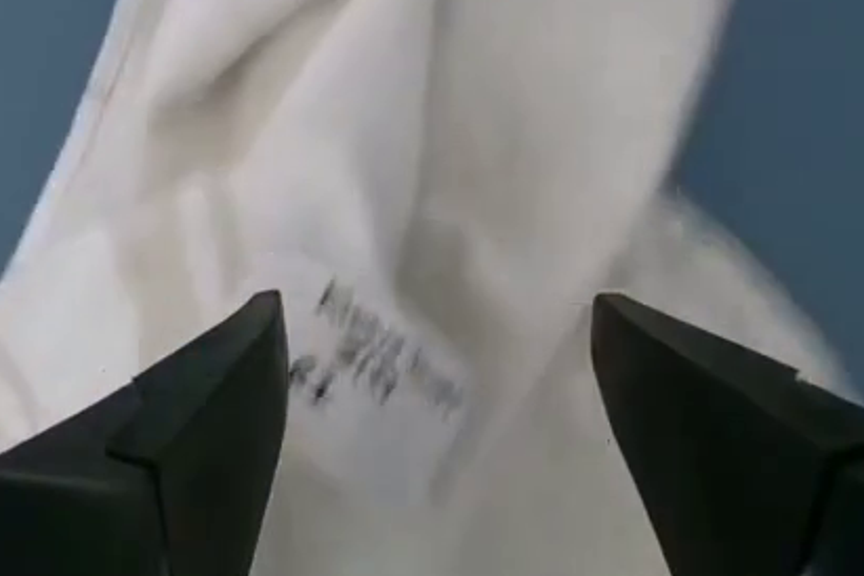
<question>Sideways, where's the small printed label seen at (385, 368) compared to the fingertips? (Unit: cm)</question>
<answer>0.9 left</answer>
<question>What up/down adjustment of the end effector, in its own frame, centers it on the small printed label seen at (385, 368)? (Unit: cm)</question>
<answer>2.0 down</answer>
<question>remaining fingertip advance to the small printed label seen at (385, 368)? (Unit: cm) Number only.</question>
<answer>2.2</answer>
